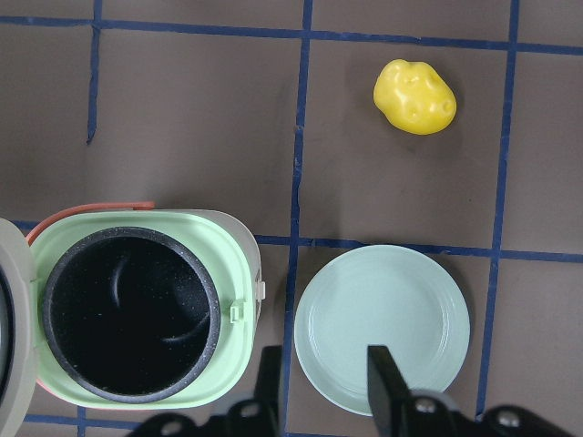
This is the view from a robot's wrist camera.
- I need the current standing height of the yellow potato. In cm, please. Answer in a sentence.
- The yellow potato stands 4.6 cm high.
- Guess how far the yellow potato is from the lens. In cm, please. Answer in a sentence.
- The estimated depth of the yellow potato from the camera is 43.9 cm.
